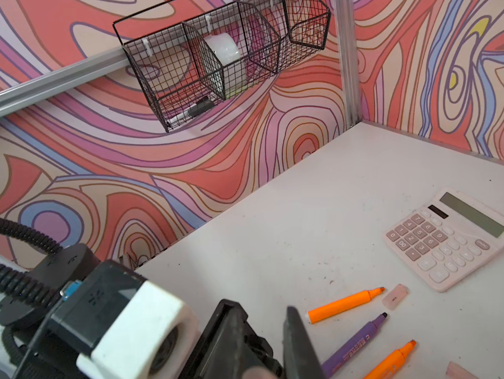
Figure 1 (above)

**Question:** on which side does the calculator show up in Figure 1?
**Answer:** Right.

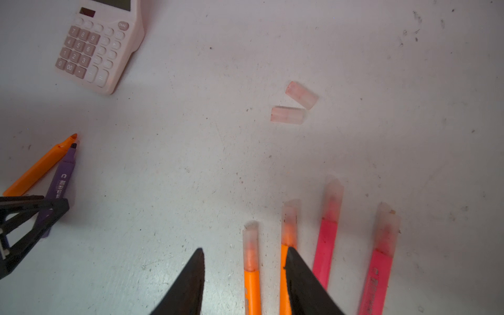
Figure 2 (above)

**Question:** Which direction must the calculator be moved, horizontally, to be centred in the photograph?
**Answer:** Right.

